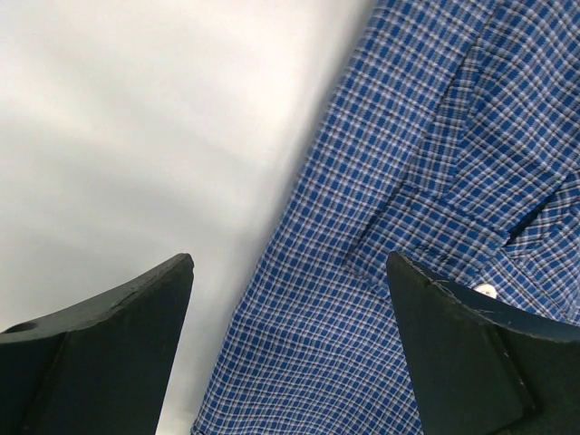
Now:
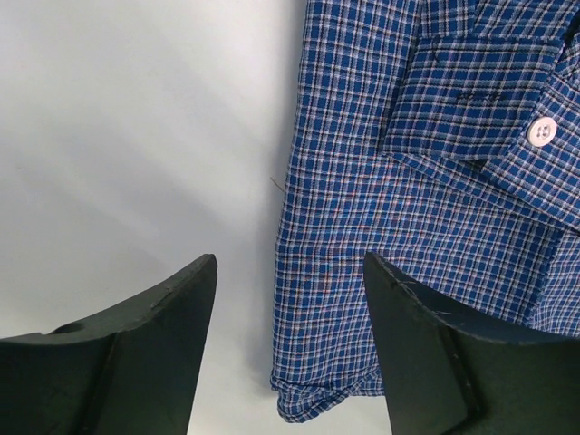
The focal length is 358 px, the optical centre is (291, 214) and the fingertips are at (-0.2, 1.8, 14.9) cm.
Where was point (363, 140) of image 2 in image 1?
[333, 250]
